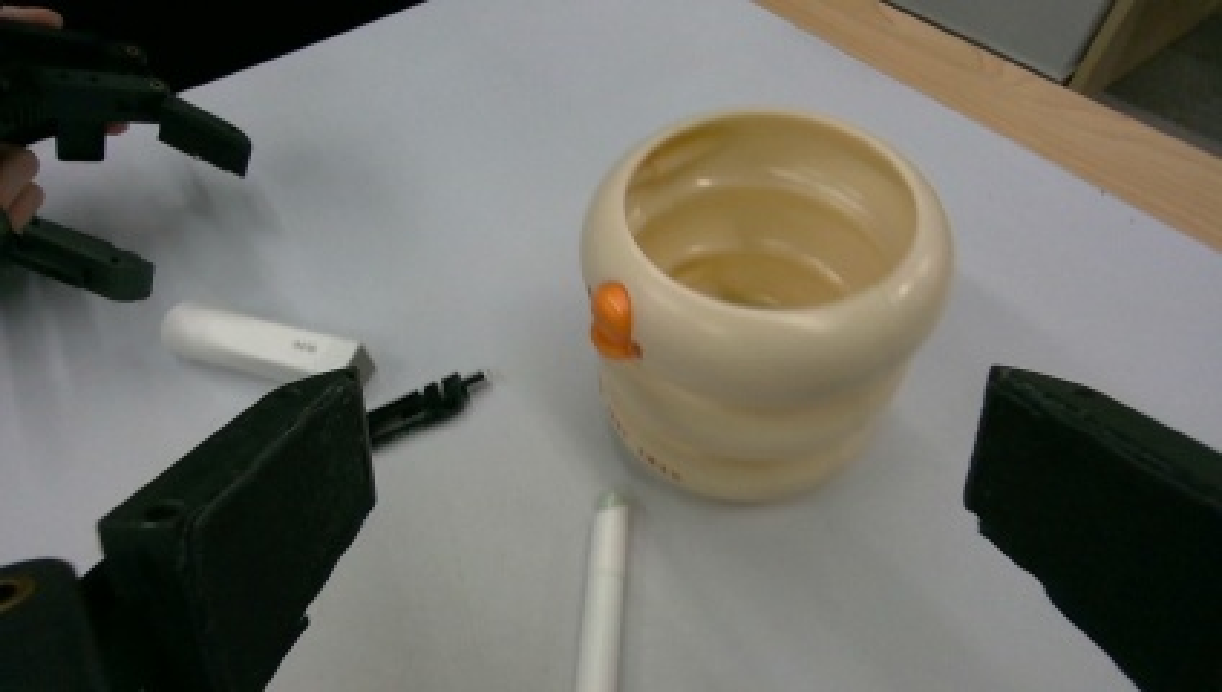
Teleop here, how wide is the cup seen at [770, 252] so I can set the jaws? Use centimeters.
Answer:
9.2
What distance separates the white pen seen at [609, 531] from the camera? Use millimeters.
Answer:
214
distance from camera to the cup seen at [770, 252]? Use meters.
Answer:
0.226
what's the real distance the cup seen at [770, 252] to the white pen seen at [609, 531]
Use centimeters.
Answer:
11.4
